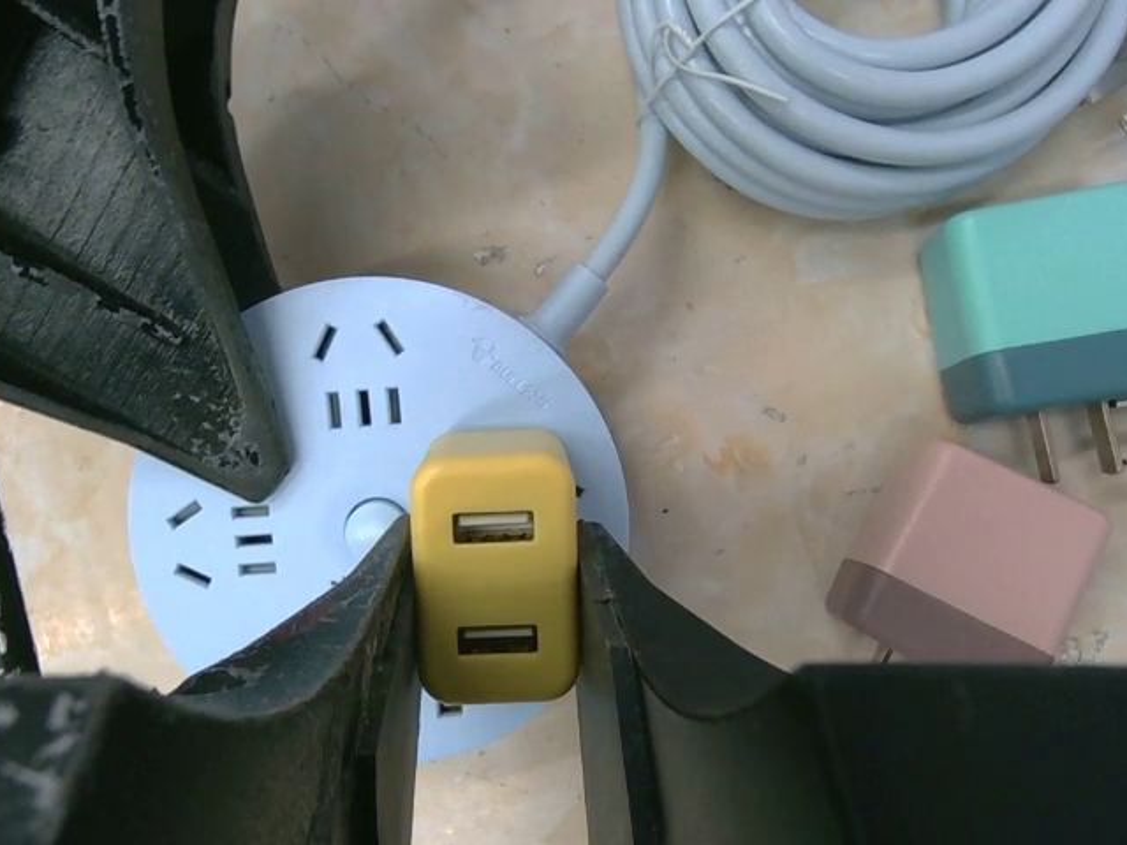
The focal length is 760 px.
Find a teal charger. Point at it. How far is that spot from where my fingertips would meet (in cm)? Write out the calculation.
Where the fingertips would meet: pixel (508, 532), depth ≈ 14.9 cm
Teal charger: pixel (1053, 315), depth ≈ 15.7 cm
Forward = object depth − fingertip depth = 15.7 − 14.9 = 0.8 cm
Right of the fingertips ≈ 11.3 cm
Down from the fingertips ≈ -4.4 cm
Distance = √(forward² + right² + down²) = √(0.8² + 11.3² + (-4.4)²) = 12.2 cm
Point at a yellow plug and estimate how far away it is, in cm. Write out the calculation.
Location: (493, 483)
Edge pixels: (415, 569), (577, 564)
Span in pixels = √((577 − 415)² + (569 − 564)²) = 162 px
Physical span ≈ 2.5 cm
Depth = focal length × physical span / span in pixels = 760 × 2.5 / 162 = 11.7 cm
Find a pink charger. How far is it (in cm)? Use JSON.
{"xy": [976, 550], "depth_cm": 15.6}
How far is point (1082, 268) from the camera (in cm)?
15.7
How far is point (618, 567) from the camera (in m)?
0.111
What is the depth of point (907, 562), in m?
0.158
